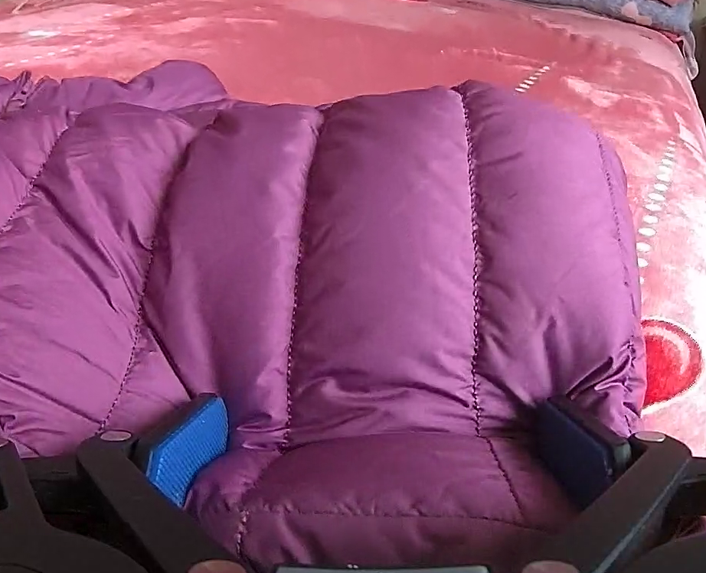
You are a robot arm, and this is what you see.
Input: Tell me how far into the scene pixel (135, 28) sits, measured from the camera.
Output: 0.605 m
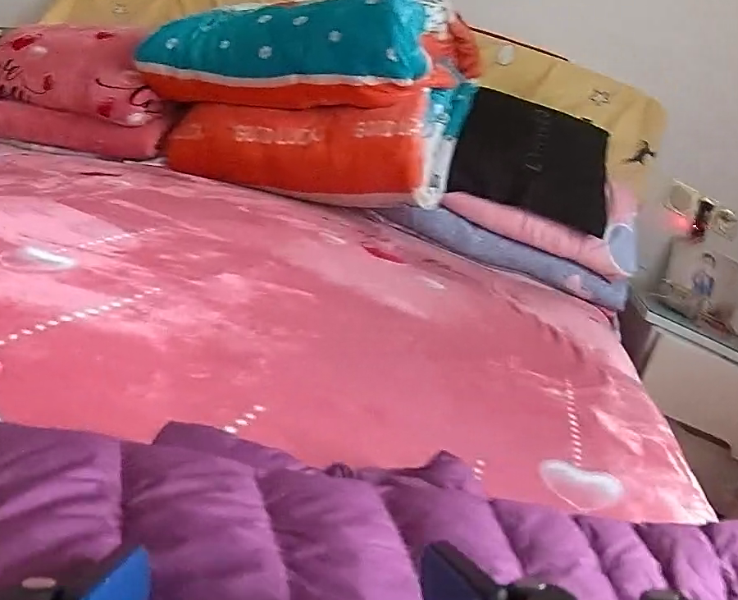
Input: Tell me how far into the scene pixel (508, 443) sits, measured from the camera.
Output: 0.516 m
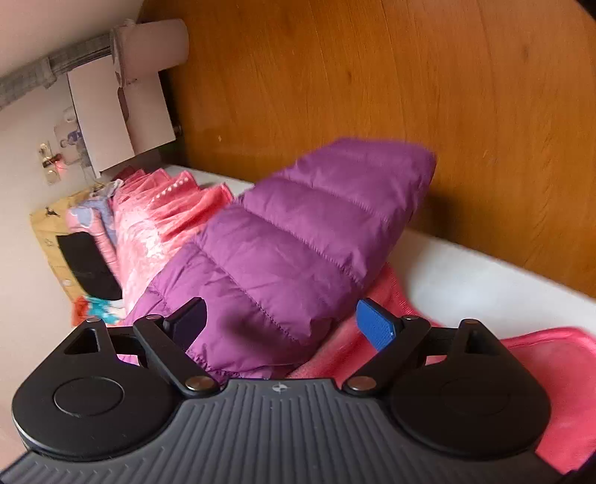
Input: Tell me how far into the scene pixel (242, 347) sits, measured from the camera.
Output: 0.166 m
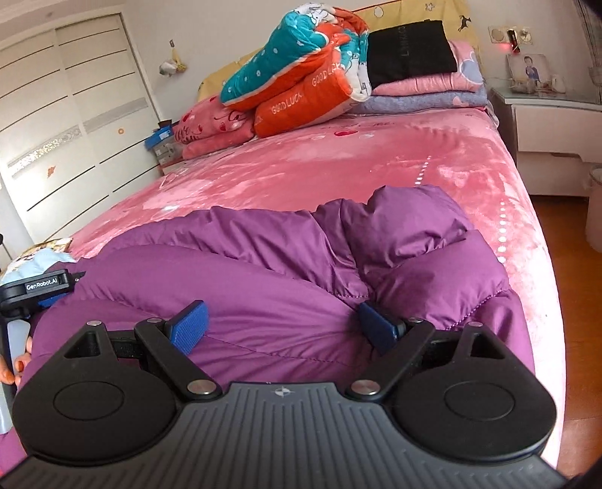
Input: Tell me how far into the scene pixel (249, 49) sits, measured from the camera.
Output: 1.485 m
